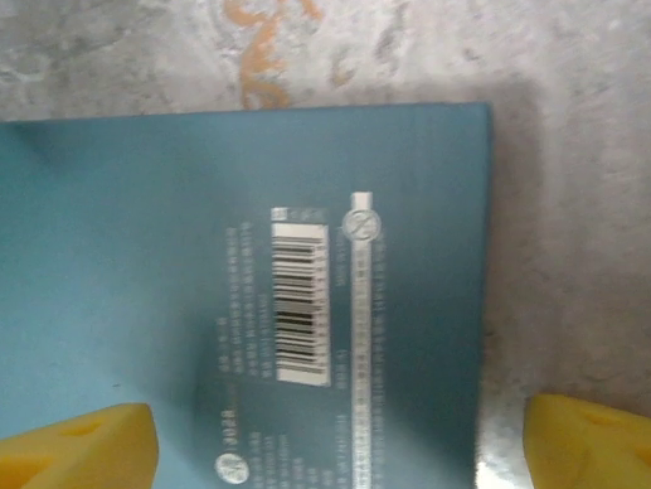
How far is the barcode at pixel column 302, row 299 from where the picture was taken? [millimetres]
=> 89 millimetres
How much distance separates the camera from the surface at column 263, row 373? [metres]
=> 0.095 metres
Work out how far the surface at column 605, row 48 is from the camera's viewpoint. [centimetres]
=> 7.8 centimetres
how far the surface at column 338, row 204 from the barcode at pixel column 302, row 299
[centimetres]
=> 1.9 centimetres
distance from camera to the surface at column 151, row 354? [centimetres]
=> 10.4 centimetres
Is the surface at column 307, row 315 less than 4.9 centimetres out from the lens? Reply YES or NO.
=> NO
